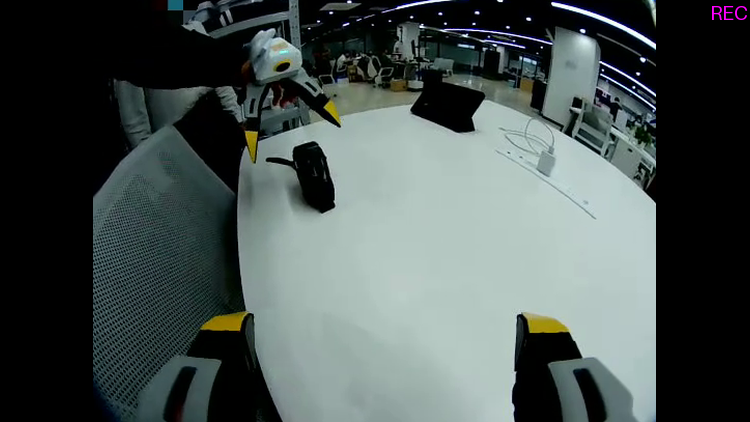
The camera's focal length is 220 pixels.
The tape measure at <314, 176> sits 306 mm from the camera.
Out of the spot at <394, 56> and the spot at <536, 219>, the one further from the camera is the spot at <394, 56>.
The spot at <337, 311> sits 210 mm from the camera.
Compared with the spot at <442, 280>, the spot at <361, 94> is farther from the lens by 3776 mm.
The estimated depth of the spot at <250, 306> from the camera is 210 mm.
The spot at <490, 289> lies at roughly 216 mm from the camera.
